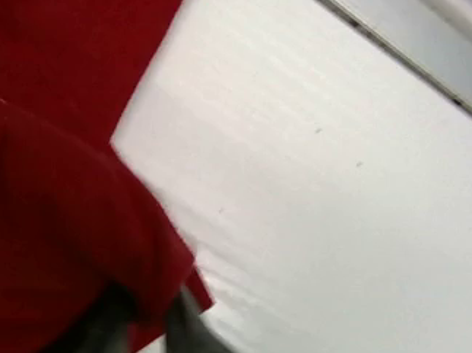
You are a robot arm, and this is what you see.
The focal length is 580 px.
the red cloth seen at 160,257 depth along approach from the jaw tips: 1.1 cm
